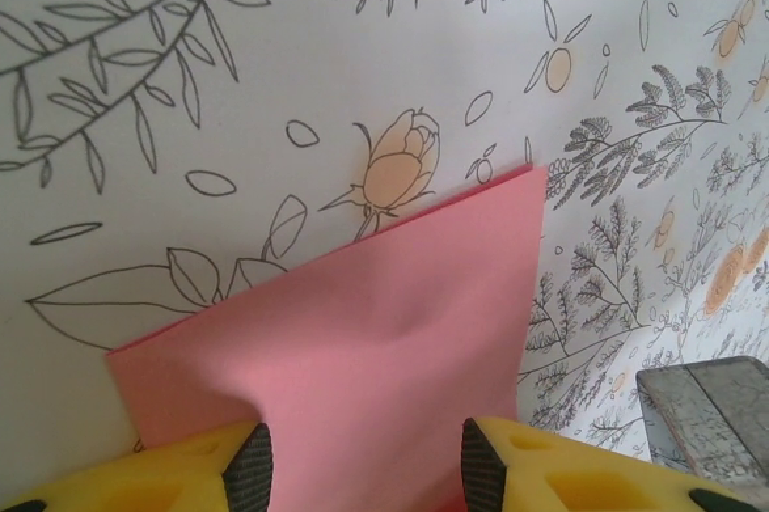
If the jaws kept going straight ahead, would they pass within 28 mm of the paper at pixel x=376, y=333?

Yes

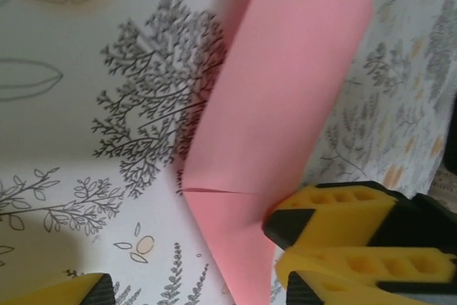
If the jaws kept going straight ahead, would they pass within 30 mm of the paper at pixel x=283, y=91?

No

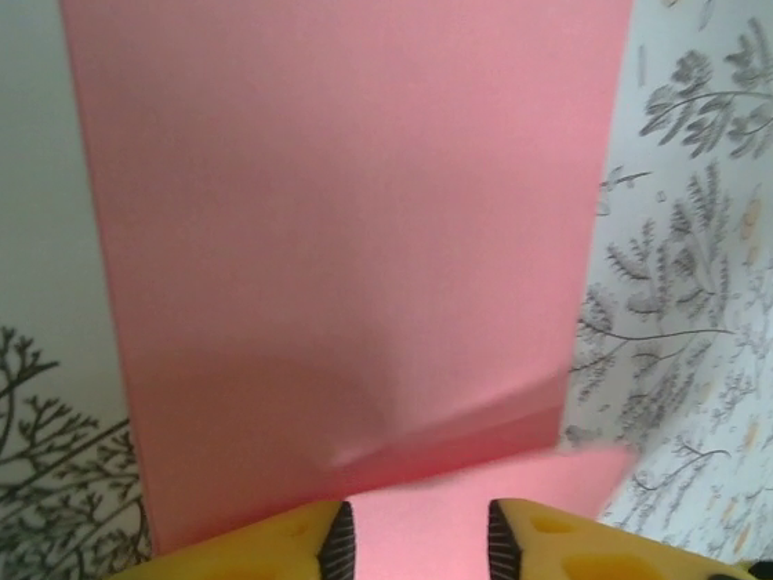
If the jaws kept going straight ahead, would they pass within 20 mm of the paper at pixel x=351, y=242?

No

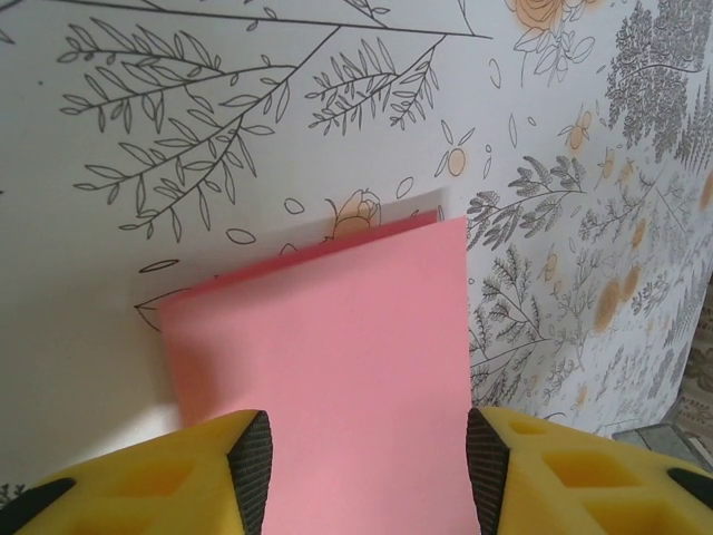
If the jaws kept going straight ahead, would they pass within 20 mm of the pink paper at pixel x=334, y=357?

Yes

